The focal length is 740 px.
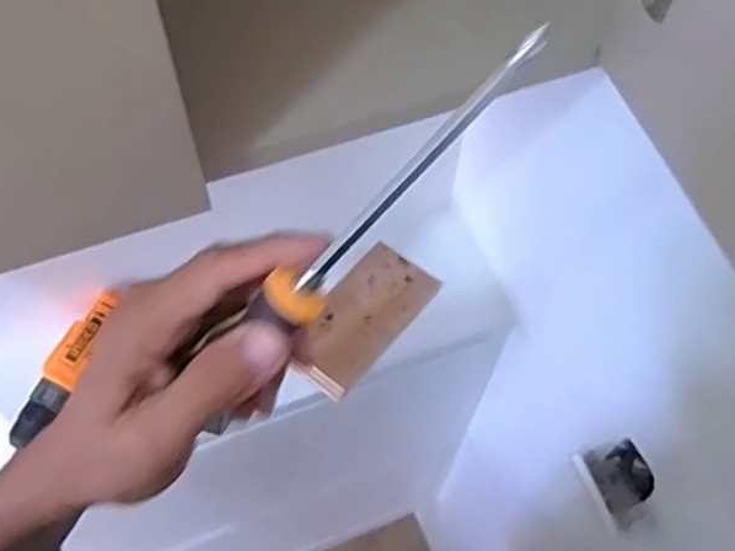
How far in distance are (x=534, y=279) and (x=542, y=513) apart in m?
0.390

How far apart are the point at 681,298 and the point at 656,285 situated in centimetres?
2.5

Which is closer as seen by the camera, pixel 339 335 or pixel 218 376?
pixel 218 376

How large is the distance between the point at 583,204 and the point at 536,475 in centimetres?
46.1

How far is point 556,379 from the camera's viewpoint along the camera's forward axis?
2.950 feet

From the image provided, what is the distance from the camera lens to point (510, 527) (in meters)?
1.163

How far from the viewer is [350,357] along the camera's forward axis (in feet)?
2.729

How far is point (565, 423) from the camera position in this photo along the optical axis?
3.027 ft

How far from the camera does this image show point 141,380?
302 millimetres

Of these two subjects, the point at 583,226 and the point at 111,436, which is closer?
the point at 111,436

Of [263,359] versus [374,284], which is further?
[374,284]

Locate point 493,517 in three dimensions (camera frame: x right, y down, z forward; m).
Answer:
(0.214, 0.410, 1.224)

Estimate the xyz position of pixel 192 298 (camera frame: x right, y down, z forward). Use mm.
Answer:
(-70, 10, 297)

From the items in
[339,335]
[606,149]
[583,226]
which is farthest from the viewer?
[339,335]

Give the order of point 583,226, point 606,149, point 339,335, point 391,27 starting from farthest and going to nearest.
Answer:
point 339,335
point 583,226
point 606,149
point 391,27

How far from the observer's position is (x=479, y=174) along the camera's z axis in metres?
0.804

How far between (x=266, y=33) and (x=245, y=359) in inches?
12.45

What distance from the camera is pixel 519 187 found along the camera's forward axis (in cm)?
77.8

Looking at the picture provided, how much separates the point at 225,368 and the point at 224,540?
1019 millimetres

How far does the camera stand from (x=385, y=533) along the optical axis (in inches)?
72.30

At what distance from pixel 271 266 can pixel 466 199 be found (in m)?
0.574

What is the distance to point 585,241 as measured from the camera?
0.742 meters

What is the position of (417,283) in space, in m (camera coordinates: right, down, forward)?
(0.060, 0.011, 0.874)
